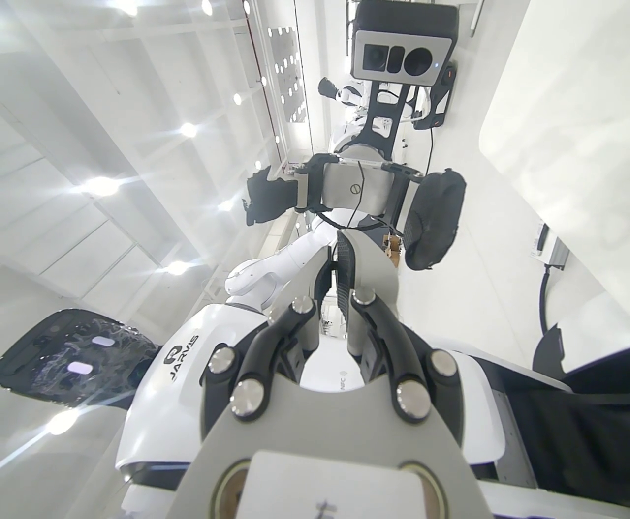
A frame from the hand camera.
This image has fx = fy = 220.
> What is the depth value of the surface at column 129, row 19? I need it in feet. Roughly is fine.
11 ft
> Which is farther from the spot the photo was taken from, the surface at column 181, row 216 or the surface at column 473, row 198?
The surface at column 181, row 216
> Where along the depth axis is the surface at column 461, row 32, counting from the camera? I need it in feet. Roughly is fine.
7 ft
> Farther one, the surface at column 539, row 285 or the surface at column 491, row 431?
The surface at column 539, row 285
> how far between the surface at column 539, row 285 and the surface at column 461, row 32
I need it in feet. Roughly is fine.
9 ft
